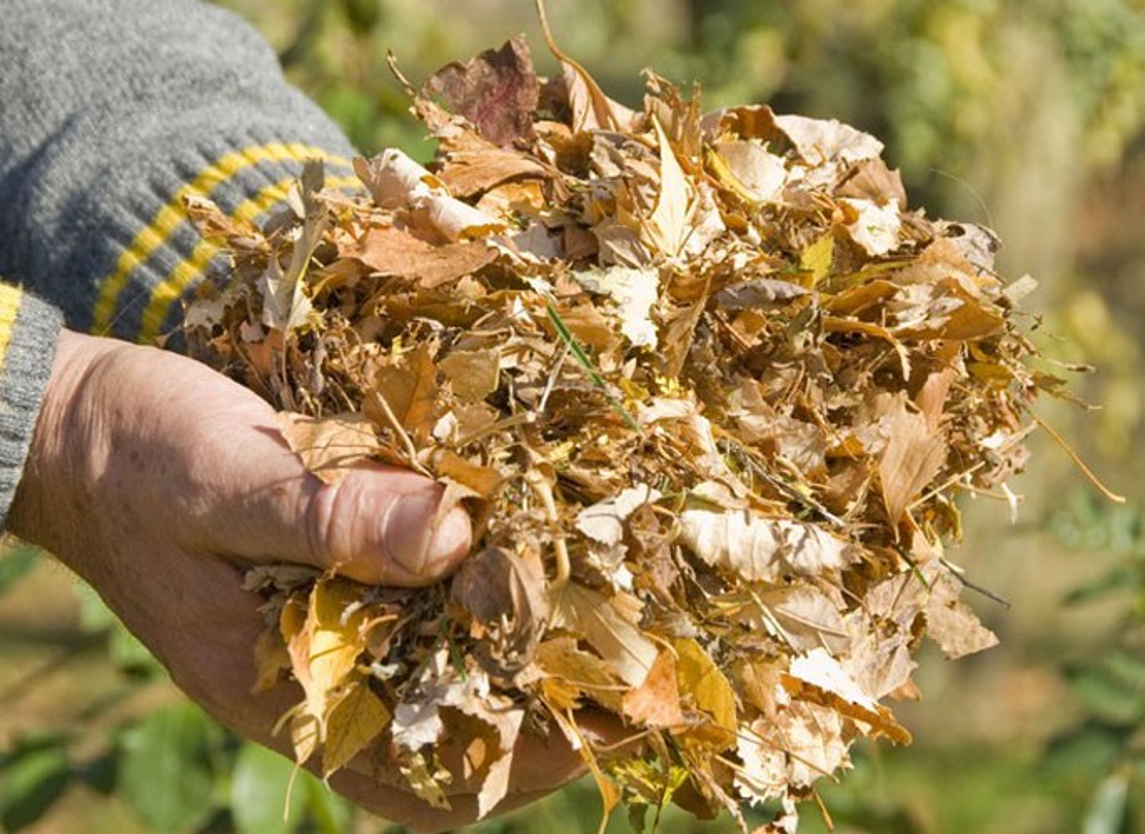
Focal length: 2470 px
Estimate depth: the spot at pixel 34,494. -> The spot at pixel 34,494 has a depth from the camera of 68.6 cm.
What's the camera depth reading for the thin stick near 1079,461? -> From the viewpoint of this photo, the thin stick near 1079,461 is 64.6 cm away.
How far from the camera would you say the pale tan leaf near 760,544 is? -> Measured from the camera, the pale tan leaf near 760,544 is 59.2 cm away.
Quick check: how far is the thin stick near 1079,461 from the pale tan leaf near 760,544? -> A straight line from the thin stick near 1079,461 to the pale tan leaf near 760,544 would be 10.5 cm long.
